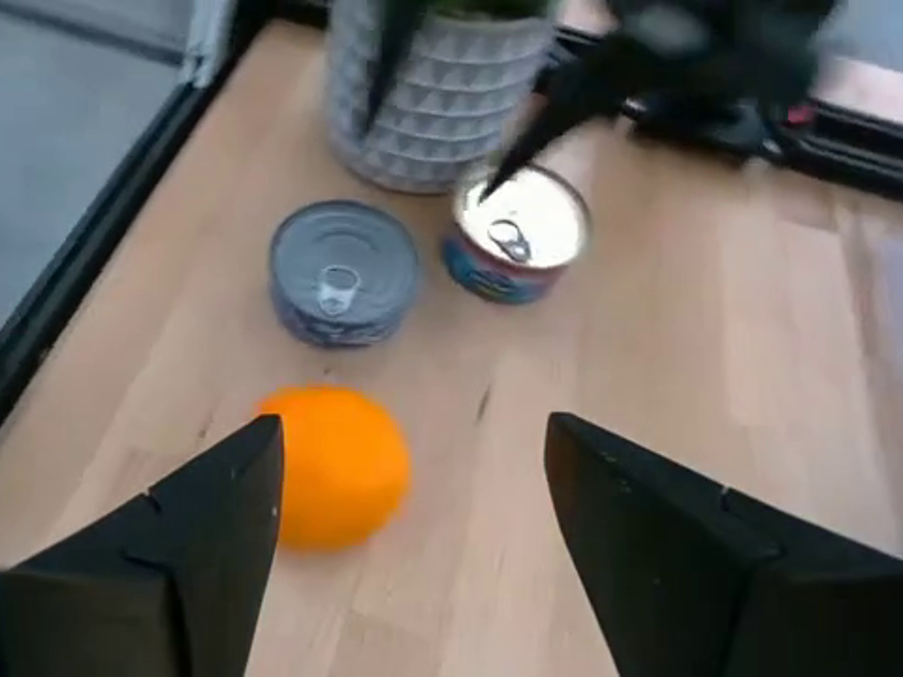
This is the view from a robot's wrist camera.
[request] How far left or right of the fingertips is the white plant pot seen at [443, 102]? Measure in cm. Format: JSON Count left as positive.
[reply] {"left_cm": -3.3}
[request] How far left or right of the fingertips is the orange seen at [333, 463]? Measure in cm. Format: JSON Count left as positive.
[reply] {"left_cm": 2.4}
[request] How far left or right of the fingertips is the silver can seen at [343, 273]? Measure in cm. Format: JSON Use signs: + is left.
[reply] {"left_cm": 2.3}
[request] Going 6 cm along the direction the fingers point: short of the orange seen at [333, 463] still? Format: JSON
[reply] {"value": true}
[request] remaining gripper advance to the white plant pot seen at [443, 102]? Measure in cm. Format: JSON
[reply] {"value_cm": 27.5}
